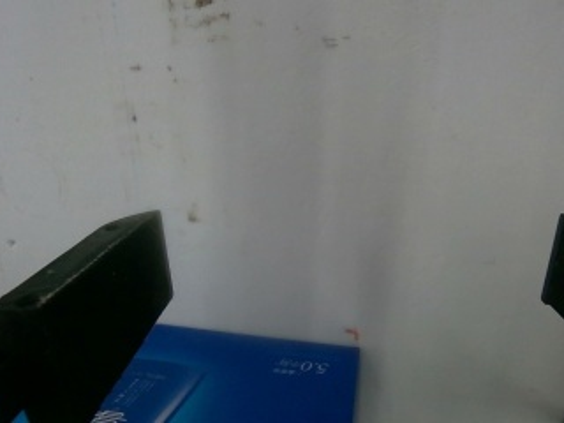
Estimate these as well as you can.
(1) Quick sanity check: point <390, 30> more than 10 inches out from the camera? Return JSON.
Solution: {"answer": false}
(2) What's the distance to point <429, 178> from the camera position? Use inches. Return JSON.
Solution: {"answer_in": 8.8}
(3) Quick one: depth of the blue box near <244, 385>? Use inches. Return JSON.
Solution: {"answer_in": 8.9}
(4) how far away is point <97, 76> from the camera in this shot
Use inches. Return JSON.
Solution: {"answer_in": 10.2}
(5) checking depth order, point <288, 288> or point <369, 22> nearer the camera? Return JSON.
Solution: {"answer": "point <369, 22>"}
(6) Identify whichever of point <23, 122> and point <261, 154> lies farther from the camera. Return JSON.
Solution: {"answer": "point <23, 122>"}
